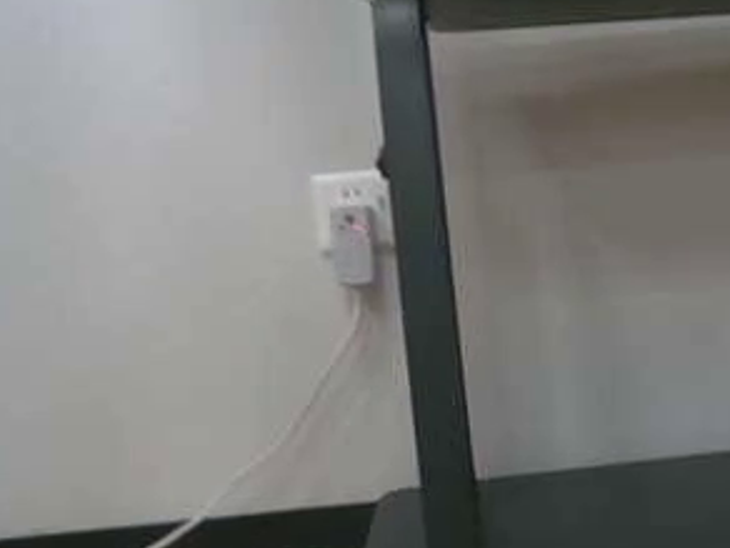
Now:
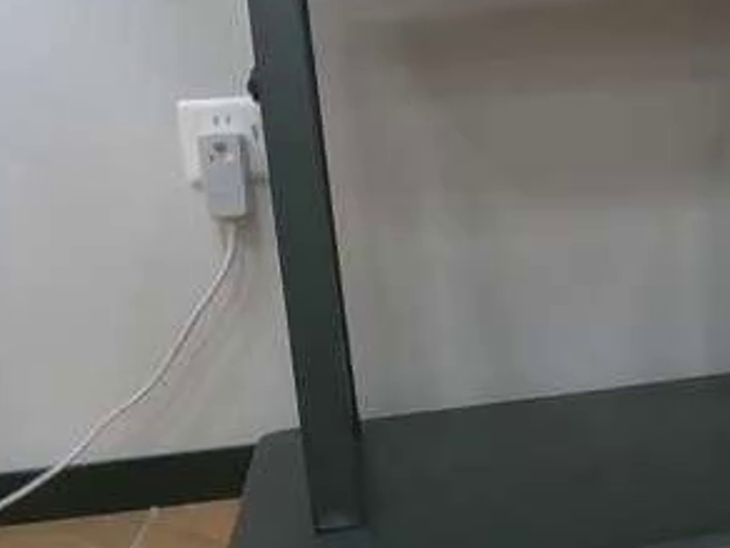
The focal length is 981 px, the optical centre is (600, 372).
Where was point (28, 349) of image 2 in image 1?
[172, 408]
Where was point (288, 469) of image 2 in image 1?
[408, 527]
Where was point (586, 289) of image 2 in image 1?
[698, 351]
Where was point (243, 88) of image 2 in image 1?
[372, 164]
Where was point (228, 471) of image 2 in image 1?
[351, 528]
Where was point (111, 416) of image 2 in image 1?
[244, 472]
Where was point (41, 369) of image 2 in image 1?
[182, 427]
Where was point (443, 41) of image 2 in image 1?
[560, 113]
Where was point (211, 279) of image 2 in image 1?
[338, 342]
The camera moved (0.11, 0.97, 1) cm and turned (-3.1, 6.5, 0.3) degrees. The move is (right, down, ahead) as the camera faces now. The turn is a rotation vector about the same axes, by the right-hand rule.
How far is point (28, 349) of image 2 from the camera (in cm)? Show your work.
Same point in image 1: (172, 408)
Lens distortion: small
Without the rotation = (172, 408) rotated by (3.1, -6.5, -0.3) degrees = (32, 358)
Disparity in y = 358 - 349 = 9 px, too small to triangulate
Estimated depth: about 102.6 cm
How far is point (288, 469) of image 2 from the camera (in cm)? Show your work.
Same point in image 1: (408, 527)
Lens distortion: small
Without the rotation = (408, 527) rotated by (3.1, -6.5, -0.3) degrees = (292, 478)
Disparity in y = 478 - 469 = 9 px, too small to triangulate
Estimated depth: about 92.2 cm
